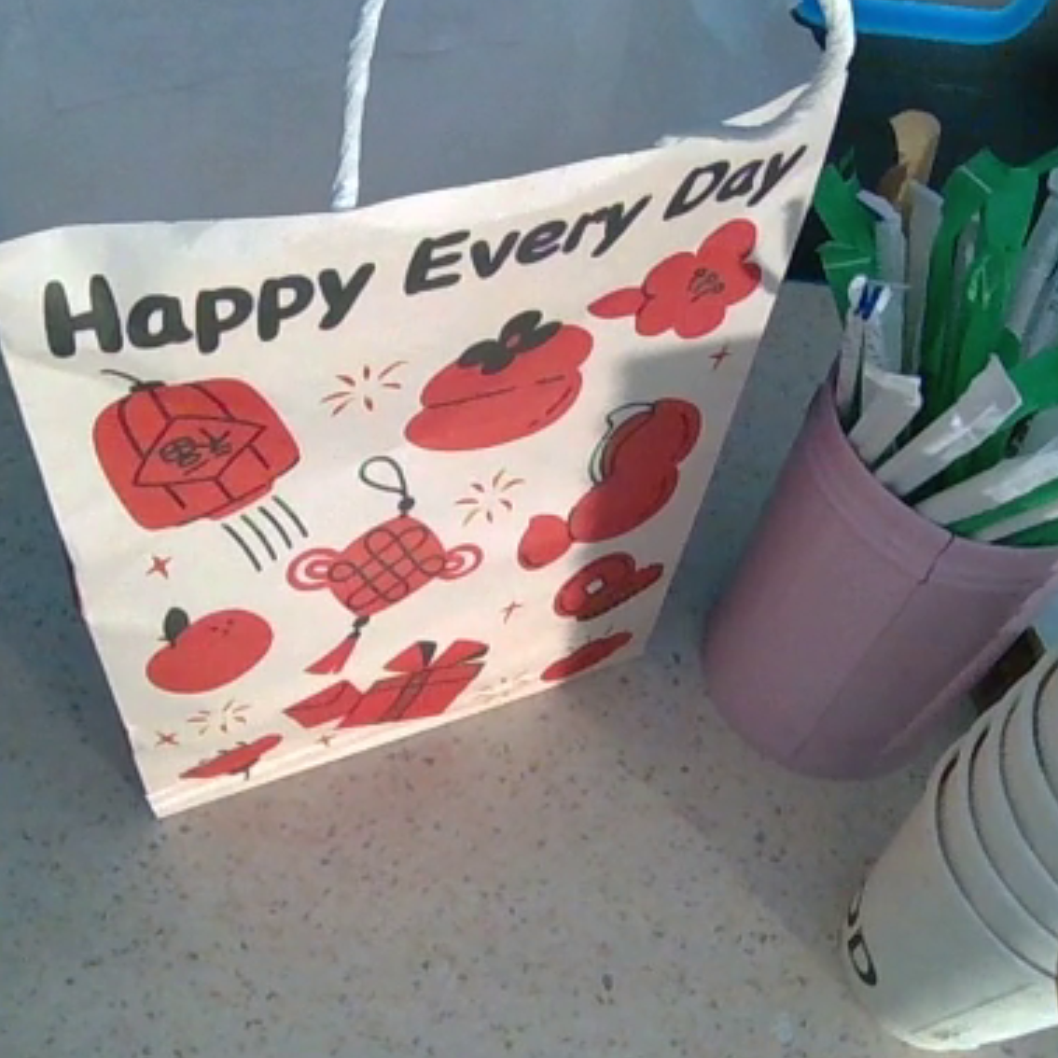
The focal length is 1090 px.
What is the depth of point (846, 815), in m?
0.436
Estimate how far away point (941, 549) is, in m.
0.329
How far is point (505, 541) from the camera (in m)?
0.351
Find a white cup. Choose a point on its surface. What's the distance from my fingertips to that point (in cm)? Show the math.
Where the fingertips would meet: pixel (515, 936), depth ≈ 9.3 cm
White cup: pixel (939, 983), depth ≈ 33.3 cm
Ahead = object depth - fingertip depth = 33.3 - 9.3 = 24.0 cm
Right of the fingertips ≈ 13.4 cm
Down from the fingertips ≈ 10.4 cm
Straight-line distance = √(ahead² + right² + down²) = √(24.0² + 13.4² + 10.4²) = 29.4 cm
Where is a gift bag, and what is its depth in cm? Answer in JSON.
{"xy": [379, 216], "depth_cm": 21.9}
